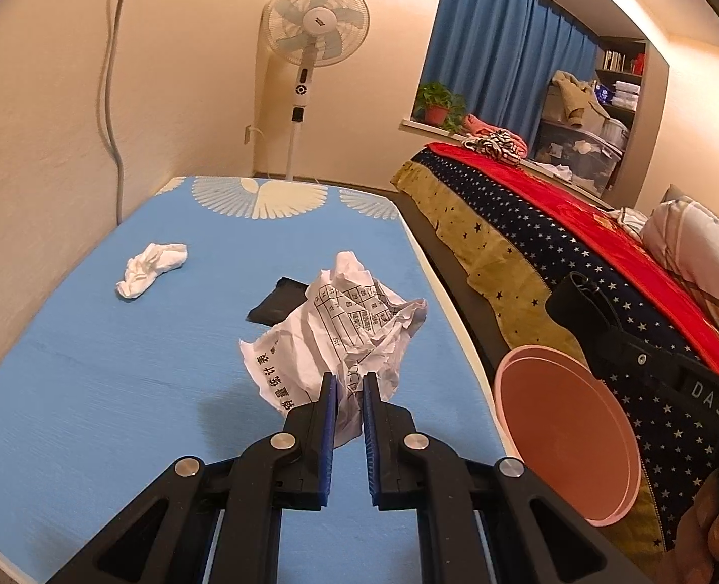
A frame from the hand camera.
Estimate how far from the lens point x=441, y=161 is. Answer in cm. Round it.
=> 97 cm.
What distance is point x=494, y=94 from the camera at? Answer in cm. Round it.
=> 194 cm.
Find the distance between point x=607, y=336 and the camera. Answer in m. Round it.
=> 0.14 m.
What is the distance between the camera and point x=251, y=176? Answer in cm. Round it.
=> 151 cm.
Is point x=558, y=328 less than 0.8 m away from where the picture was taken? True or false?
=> True.
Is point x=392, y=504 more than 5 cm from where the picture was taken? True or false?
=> True.
